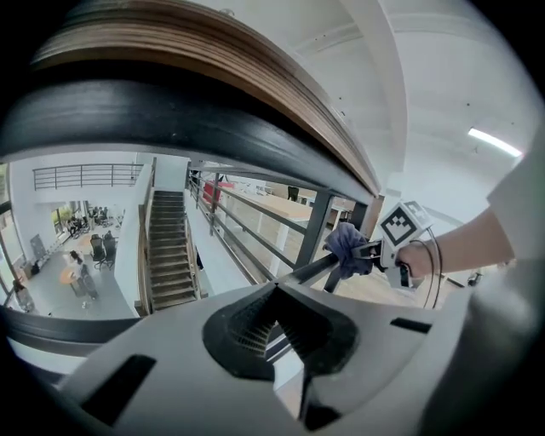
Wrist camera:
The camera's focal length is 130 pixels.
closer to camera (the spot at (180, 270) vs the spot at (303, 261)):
the spot at (303, 261)
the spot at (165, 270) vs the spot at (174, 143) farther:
the spot at (165, 270)
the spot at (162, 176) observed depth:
5.25 metres
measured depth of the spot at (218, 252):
1.46 metres
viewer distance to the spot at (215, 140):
0.15 metres
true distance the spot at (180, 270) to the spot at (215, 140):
4.42 metres
